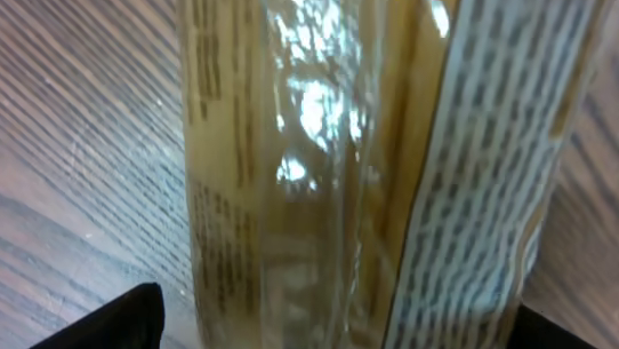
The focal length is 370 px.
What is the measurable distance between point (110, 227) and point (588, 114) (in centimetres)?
12.8

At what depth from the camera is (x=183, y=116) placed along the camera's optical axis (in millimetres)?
93

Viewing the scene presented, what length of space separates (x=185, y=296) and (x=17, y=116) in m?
0.070

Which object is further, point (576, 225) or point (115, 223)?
point (115, 223)

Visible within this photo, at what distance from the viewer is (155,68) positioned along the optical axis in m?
0.090

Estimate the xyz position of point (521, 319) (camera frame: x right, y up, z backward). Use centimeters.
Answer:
(4.2, -2.9, -7.3)

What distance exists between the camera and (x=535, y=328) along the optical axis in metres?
0.069

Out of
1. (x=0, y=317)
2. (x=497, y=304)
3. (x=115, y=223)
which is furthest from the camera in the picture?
(x=0, y=317)

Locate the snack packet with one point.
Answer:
(334,136)

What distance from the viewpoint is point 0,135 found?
0.349ft

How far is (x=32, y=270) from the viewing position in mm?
126

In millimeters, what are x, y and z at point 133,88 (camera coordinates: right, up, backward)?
(-44, 22, -93)

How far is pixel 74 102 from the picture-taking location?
0.322 feet

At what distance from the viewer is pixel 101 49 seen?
0.091 m

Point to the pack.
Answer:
(345,159)

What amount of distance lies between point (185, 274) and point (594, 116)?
0.376 feet

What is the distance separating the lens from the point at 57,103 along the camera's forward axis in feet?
0.325

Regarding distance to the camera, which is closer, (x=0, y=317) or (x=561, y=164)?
(x=561, y=164)

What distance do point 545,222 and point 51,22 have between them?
0.129m
